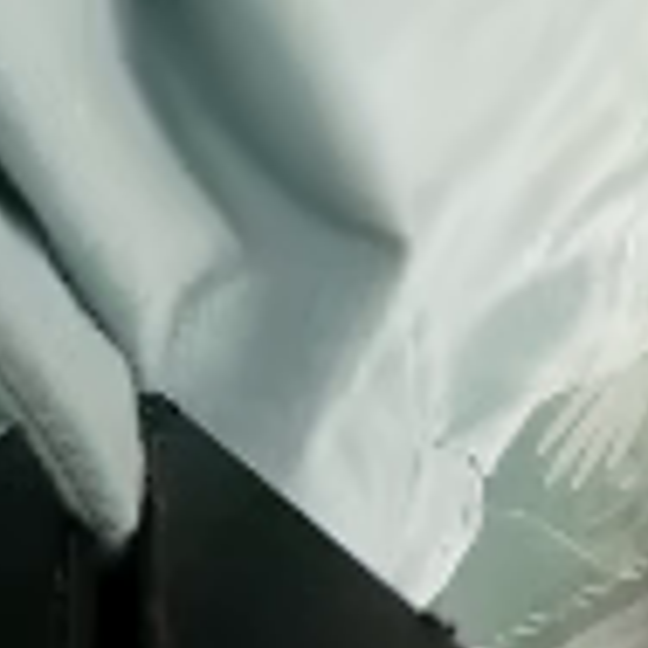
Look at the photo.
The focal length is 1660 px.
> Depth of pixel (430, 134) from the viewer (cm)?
Roughly 25.7 centimeters
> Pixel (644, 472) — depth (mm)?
Roughly 457 millimeters
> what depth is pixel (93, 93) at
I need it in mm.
Roughly 193 millimeters
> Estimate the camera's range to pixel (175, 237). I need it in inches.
Roughly 8.7 inches
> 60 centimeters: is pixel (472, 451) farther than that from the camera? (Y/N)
N
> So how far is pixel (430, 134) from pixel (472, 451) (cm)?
Roughly 9.5 centimeters
